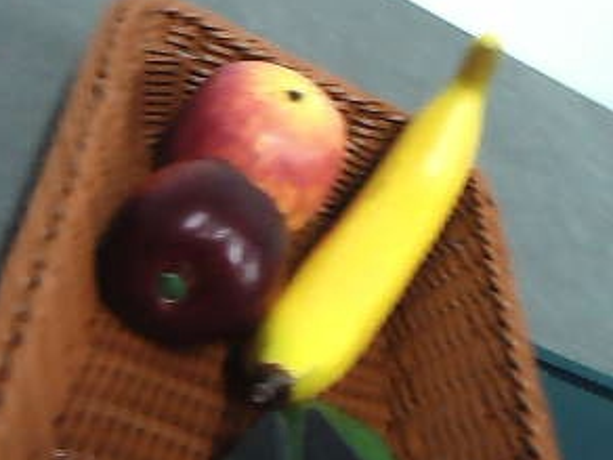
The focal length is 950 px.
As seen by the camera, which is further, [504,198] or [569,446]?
[504,198]

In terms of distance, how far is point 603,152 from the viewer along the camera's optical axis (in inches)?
29.77

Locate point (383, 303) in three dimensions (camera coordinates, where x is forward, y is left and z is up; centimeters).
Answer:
(37.3, -3.0, -2.9)

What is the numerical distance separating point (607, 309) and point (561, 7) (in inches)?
12.15

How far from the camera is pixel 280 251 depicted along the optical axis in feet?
1.096

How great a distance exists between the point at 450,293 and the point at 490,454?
0.086 m

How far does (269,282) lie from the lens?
331 millimetres

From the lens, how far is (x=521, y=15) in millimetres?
779

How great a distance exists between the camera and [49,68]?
44.4cm

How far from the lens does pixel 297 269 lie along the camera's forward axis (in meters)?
0.404

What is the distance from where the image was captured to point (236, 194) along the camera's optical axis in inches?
12.90

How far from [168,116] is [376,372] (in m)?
0.146

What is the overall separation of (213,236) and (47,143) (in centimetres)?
12.5

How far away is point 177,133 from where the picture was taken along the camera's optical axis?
15.15 inches

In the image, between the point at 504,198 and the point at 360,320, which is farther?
the point at 504,198

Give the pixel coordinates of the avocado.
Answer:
[368, 452]

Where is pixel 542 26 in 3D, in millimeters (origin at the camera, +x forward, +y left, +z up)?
(787, -195, 168)

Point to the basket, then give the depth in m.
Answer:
(17, 400), 0.239 m

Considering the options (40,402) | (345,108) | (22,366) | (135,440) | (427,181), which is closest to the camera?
(22,366)
